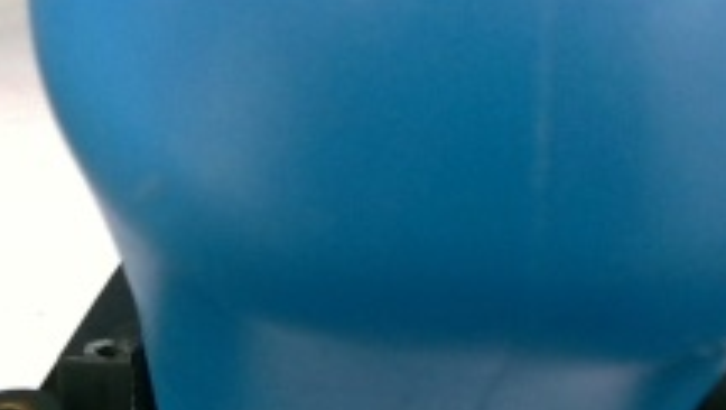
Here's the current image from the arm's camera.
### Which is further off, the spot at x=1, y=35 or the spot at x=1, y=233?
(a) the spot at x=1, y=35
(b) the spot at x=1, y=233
(a)

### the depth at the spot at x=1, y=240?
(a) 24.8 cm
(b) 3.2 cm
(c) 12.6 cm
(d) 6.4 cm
(a)

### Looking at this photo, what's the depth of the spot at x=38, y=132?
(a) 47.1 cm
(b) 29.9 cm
(b)

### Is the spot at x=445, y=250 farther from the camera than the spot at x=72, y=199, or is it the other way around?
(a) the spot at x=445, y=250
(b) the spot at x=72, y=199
(b)

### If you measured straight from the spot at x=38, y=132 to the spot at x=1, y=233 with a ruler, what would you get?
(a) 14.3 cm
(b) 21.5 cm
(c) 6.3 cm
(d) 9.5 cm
(c)

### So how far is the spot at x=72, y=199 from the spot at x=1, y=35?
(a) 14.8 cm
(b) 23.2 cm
(a)

